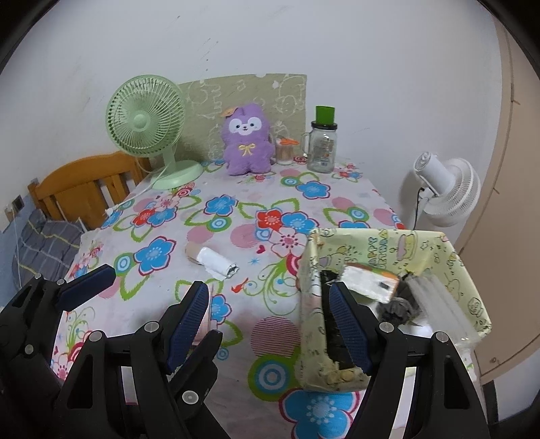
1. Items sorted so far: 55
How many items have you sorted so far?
I have sorted 55 items so far.
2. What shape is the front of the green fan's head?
Round, like a circle
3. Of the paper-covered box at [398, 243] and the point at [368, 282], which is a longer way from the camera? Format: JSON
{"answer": "paper-covered box"}
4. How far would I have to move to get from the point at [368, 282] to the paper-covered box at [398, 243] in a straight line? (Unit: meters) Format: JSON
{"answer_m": 0.093}
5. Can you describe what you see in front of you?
A table with a floral cover holds a green fan, a purple stuffed toy, a jar with a green lid and an open box of assorted items, with a white fan off to the right and black gripper parts in the foreground.
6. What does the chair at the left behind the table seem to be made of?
It looks like it's made of wood.
